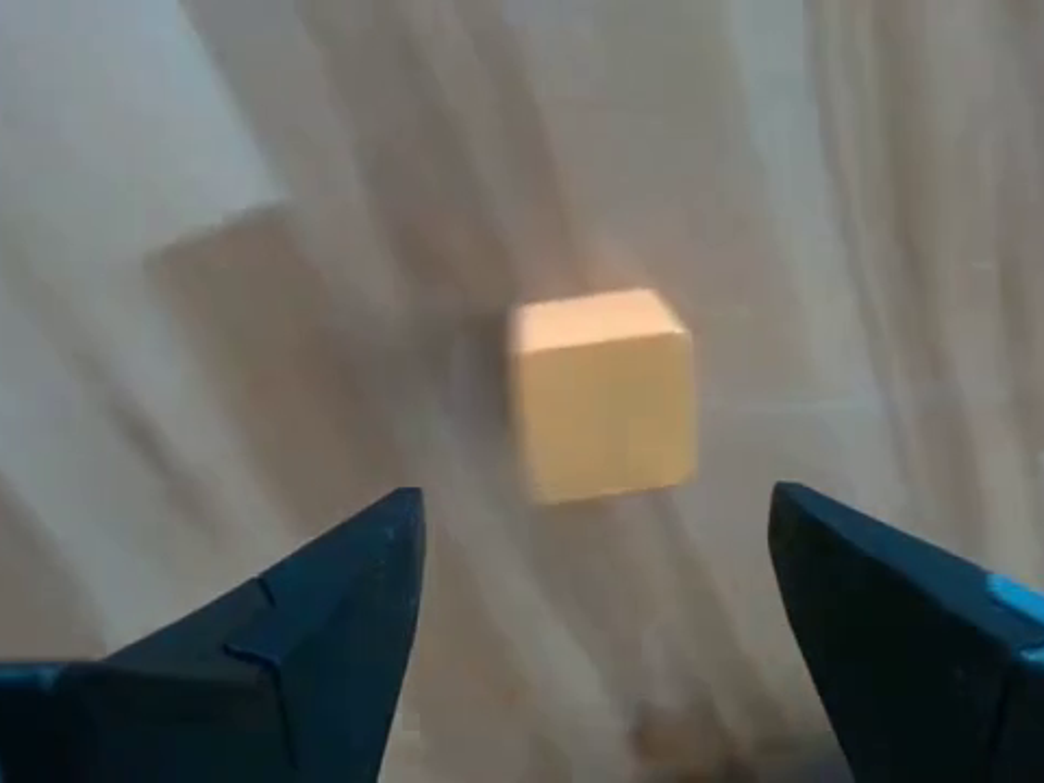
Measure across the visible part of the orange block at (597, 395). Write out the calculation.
Actual size ≈ 3.1 cm
Edge pixels: (515, 406), (692, 383)
Size in the image = √((692 − 515)² + (406 − 383)²) = 178 px
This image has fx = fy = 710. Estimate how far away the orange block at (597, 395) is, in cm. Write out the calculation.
Depth = focal length × actual size ÷ size in the image = 710 × 3.1 ÷ 178 = 12.4 cm
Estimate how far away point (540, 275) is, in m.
0.14
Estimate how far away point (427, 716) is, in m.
0.18
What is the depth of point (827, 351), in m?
0.15
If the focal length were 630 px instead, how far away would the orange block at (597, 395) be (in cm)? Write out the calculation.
Depth = focal length × actual size ÷ size in the image = 630 × 3.1 ÷ 178 = 11.0 cm
